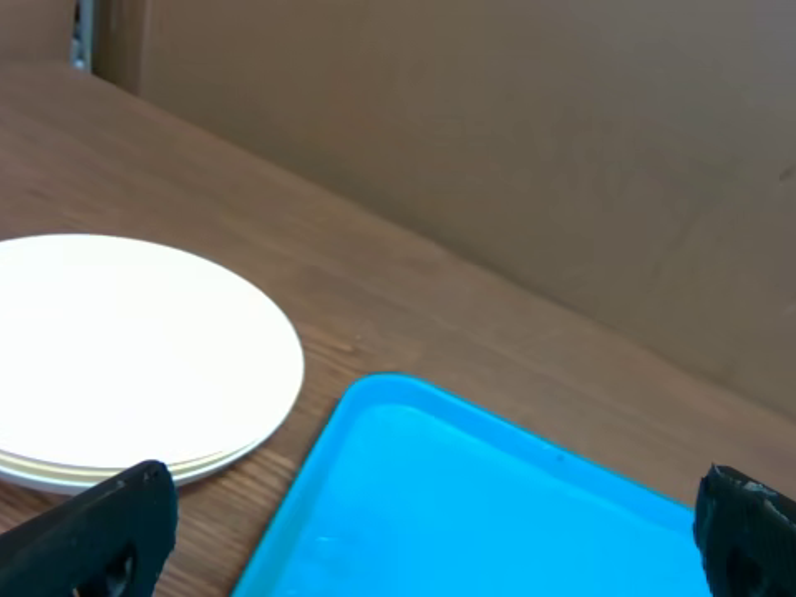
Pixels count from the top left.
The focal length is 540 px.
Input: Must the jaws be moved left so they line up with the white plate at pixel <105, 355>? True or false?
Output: true
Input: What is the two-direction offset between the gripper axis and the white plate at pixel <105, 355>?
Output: left 179 mm; down 82 mm
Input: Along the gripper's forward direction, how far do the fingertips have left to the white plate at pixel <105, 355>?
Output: 175 mm
